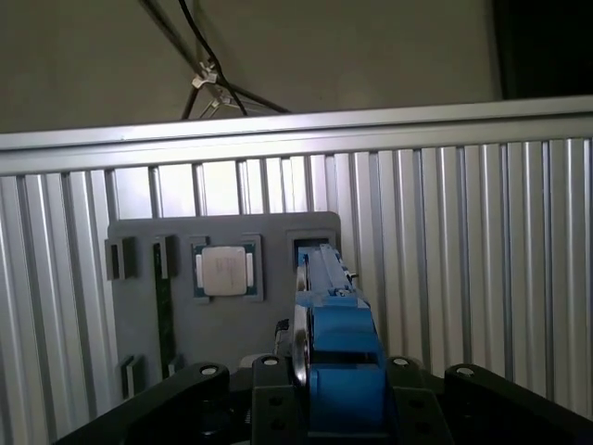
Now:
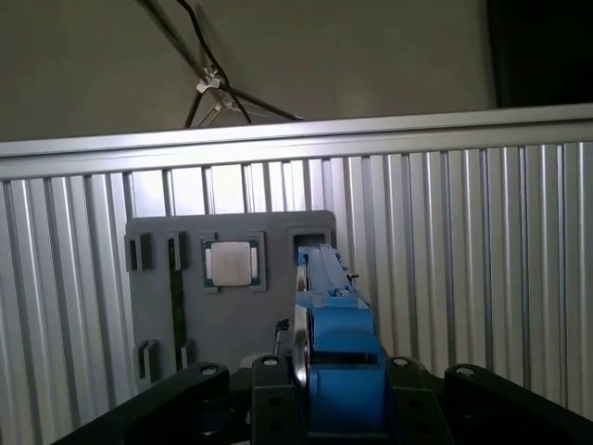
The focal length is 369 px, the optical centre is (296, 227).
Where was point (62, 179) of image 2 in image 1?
[37, 177]
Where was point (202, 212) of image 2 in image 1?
[193, 214]
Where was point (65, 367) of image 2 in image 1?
[41, 385]
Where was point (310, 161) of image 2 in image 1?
[312, 157]
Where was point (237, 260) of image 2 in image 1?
[231, 267]
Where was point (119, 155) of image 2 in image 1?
[100, 150]
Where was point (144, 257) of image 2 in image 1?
[126, 263]
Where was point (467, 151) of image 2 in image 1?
[485, 146]
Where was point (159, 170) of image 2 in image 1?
[145, 167]
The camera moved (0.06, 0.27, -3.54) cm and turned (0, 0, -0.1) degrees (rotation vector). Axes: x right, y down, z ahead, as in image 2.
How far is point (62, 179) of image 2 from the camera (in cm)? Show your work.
Same point in image 1: (37, 177)
Lens distortion: small
Corrected for the turn = (37, 177) rotated by (0, 0, 0.1) degrees = (37, 177)
Shift in x = 37 − 62 = -25 px
Pixels from centre = 37 − 296 = -259 px
Depth = (focal length × move right − pixels from centre × move ahead) / shift = (369 × 0.06 − (-259) × (-3.54)) / (-25) = (22.14 − 916.86) / (-25) = -894.72 / (-25) = 35.8 cm
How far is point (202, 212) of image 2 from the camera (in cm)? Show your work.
Same point in image 1: (193, 214)
Lens distortion: small
Corrected for the turn = (193, 214) rotated by (0, 0, 0.1) degrees = (193, 214)
Shift in x = 193 − 202 = -9 px, too small to triangulate
Estimated depth ≈ 36.7 cm
